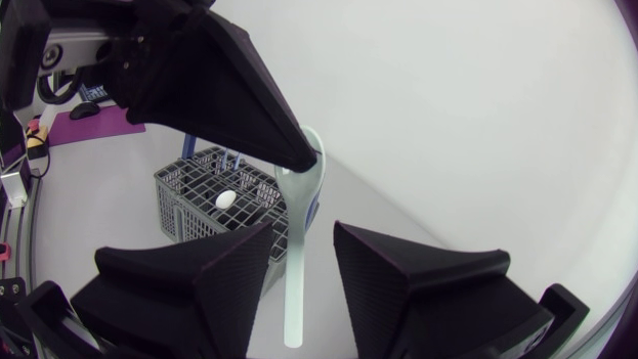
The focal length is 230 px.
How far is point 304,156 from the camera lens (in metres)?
0.106

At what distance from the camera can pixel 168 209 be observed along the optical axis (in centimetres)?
29.2

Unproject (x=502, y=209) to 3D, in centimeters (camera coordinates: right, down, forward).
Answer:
(51.5, 9.1, 50.1)

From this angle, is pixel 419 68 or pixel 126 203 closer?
pixel 126 203

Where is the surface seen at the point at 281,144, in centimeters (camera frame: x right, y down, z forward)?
(-1.7, -1.5, 10.1)

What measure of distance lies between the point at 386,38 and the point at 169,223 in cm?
75.2

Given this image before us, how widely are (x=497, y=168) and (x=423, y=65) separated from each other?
1.173 feet

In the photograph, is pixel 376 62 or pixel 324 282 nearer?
pixel 324 282

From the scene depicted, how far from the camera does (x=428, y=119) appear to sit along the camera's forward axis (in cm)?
60.3

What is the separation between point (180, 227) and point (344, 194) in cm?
45.3

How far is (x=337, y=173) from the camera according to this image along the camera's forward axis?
2.461 ft

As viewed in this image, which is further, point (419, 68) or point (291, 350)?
point (419, 68)

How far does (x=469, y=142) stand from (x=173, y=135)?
2.765ft

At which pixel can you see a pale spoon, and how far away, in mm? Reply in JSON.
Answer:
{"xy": [293, 215], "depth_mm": 135}

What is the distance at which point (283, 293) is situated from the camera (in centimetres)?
33.7

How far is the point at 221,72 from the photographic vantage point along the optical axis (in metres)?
0.075

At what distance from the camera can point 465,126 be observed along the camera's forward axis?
53.7 cm

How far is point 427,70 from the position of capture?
0.567 metres
